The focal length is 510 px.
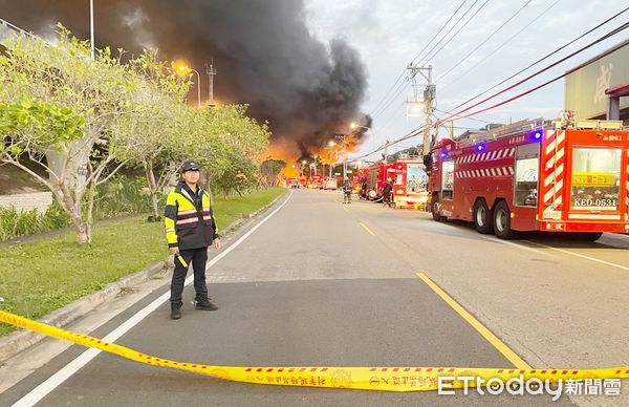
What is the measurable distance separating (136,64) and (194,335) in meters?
8.38

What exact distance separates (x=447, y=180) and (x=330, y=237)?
271 inches

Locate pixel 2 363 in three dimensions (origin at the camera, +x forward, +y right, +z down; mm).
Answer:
(4613, -2824, 1448)

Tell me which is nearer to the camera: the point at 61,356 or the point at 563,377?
the point at 563,377

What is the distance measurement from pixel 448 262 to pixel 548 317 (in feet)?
12.7

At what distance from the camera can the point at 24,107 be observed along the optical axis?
6043mm

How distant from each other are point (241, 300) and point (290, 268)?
256 cm

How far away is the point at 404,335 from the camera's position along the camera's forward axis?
5254 millimetres

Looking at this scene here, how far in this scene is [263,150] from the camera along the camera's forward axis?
1548 inches

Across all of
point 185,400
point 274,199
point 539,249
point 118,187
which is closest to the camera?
point 185,400

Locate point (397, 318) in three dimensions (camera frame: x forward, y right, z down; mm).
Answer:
(5891, 964, 1327)

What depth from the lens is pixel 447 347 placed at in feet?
15.9

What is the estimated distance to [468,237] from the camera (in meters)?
14.5

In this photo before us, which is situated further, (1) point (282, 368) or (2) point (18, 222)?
(2) point (18, 222)

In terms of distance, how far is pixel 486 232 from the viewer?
15.2 metres

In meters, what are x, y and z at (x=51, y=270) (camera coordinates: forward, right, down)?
(8.27, -4.26, 1.08)

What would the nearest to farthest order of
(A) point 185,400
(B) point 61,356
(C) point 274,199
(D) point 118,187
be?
1. (A) point 185,400
2. (B) point 61,356
3. (D) point 118,187
4. (C) point 274,199

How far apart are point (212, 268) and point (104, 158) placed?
5.44m

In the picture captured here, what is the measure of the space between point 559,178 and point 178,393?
10909 millimetres

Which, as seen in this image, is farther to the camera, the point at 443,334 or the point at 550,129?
the point at 550,129

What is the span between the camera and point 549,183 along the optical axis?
12094 millimetres

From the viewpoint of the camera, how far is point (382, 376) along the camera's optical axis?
4035 mm

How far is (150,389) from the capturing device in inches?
157
